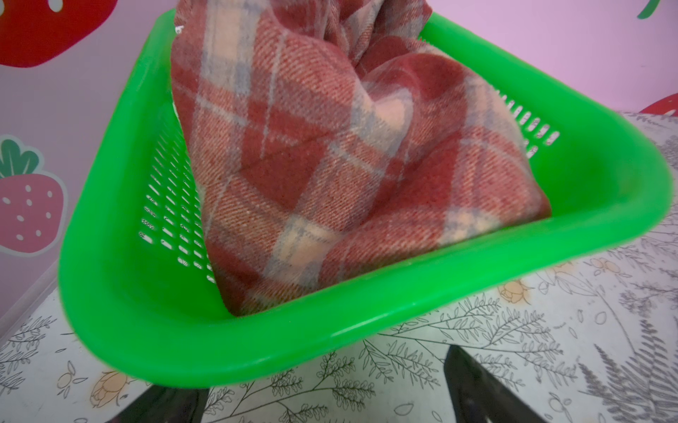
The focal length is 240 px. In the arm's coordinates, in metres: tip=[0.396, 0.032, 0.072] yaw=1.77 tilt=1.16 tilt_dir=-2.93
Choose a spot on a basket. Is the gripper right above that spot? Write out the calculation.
Basket: at (147, 313)
Going straight down, the gripper lands at: (327, 358)
Error right in the image ≈ -0.056 m
Error up in the image ≈ 0.007 m
Image right, in the arm's axes = (cos(yaw), sin(yaw)) = (cos(1.77), sin(1.77)) = (-0.198, 0.980)
Image up, in the arm's axes = (-sin(yaw), cos(yaw)) = (-0.980, -0.198)
Move = error right × image right + error up × image up = -0.056 × (-0.198, 0.980) + 0.007 × (-0.980, -0.198) = (0.004, -0.056) m
New position = tip + move = (0.396, 0.032) + (0.004, -0.056) = (0.400, -0.024) m
Distance to move = √(0.004² + (-0.056)²) = 0.056 m
Lined up (within 0.02 m)? 0.056 ≥ 0.02, so no
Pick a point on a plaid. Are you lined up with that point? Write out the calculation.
Plaid: at (356, 152)
Going straight down, the gripper lands at: (327, 358)
Error right in the image ≈ 0.016 m
Error up in the image ≈ 0.081 m
Image right, in the arm's axes = (cos(yaw), sin(yaw)) = (cos(1.77), sin(1.77)) = (-0.198, 0.980)
Image up, in the arm's axes = (-sin(yaw), cos(yaw)) = (-0.980, -0.198)
Move = error right × image right + error up × image up = 0.016 × (-0.198, 0.980) + 0.081 × (-0.980, -0.198) = (-0.083, 0.000) m
New position = tip + move = (0.396, 0.032) + (-0.083, 0.000) = (0.313, 0.032) m
Distance to move = √((-0.083)² + 0.000²) = 0.083 m
Lined up (within 0.02 m)? 0.083 ≥ 0.02, so no
